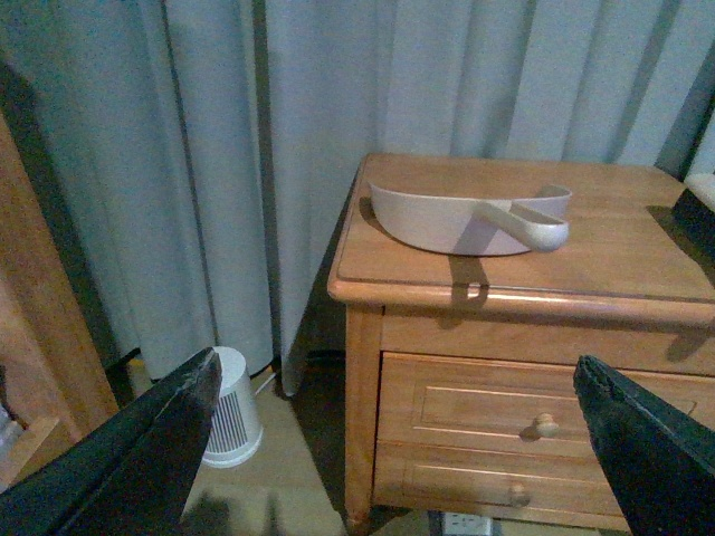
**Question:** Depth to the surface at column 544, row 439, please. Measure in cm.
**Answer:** Estimated at 51.0 cm.

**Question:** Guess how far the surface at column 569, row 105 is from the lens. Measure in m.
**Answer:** About 0.651 m.

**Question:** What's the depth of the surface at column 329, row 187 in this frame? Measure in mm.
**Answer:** Roughly 753 mm from the viewpoint.

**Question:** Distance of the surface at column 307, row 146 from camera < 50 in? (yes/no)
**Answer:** yes

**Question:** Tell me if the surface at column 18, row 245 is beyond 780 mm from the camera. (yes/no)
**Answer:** no

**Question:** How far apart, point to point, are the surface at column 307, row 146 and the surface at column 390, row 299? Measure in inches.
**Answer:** It's about 14.1 in.

